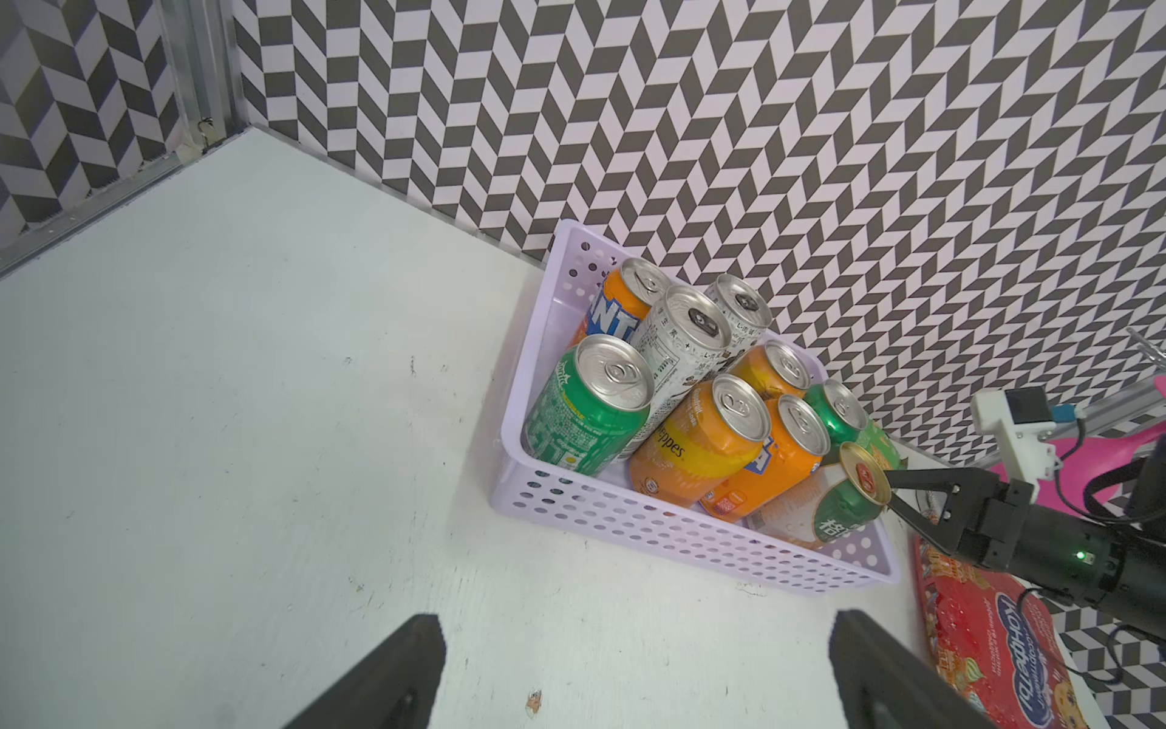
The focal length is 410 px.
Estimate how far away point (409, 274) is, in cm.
36.0
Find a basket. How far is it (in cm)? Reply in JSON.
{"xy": [593, 507], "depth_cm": 27.4}
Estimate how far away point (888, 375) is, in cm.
60.3
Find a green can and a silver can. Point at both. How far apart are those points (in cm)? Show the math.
Green can: pixel (589, 414), depth ~ 25.2 cm
Silver can: pixel (682, 335), depth ~ 27.4 cm
Difference across the image ~ 7.7 cm
Depth difference = 27.4 - 25.2 = 2.2 cm
Distance = sqrt(difference across the image**2 + depth difference**2) = sqrt(7.7**2 + 2.2**2) = 8.0 cm
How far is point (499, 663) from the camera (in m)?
0.241
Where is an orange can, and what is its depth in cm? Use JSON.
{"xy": [714, 431], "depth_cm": 29.5}
